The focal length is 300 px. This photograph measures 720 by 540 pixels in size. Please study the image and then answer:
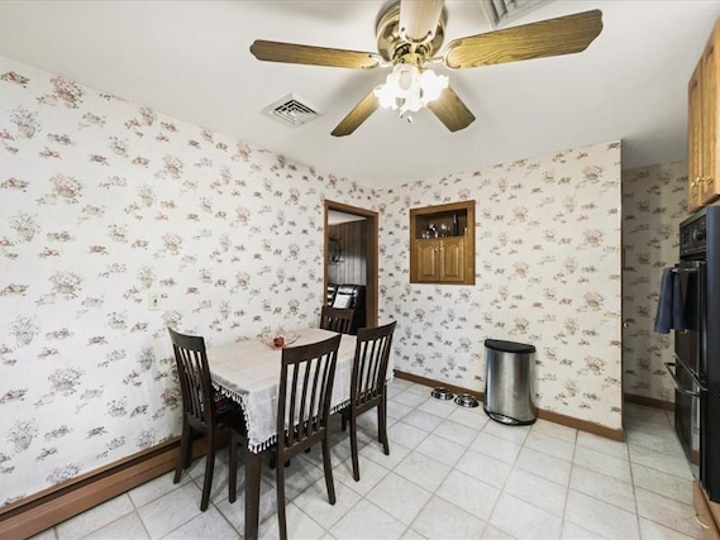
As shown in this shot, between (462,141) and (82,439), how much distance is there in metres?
3.17

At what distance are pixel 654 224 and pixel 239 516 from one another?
4.14 meters

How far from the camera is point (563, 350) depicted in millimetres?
2620

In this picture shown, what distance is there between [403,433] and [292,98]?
2.53 m

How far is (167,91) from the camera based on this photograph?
1.69 metres

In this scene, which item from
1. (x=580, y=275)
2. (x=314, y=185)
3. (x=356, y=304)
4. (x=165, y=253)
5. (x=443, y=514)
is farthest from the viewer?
(x=356, y=304)

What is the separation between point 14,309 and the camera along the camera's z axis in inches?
55.3

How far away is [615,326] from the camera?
241 cm

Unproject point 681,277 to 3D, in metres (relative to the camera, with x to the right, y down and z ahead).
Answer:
(1.69, 0.04, 1.66)

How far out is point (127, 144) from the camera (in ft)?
5.85

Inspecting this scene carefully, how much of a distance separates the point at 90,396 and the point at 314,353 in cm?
137

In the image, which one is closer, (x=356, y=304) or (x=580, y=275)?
(x=580, y=275)

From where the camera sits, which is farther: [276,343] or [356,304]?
[356,304]

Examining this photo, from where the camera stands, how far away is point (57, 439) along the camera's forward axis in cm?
152

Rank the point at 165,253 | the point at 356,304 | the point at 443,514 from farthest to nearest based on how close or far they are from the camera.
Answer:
the point at 356,304, the point at 165,253, the point at 443,514

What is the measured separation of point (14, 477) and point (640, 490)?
11.2 feet

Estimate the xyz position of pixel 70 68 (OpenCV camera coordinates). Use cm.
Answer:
(-152, -105, 149)

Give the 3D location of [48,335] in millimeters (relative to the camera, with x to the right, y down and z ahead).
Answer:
(-1647, 347, 1500)

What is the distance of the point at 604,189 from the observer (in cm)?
246

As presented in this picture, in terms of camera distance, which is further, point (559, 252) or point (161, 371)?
point (559, 252)

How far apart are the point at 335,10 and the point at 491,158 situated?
2.07 metres

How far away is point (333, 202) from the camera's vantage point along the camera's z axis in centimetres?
323

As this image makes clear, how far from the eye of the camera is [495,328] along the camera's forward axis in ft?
9.69
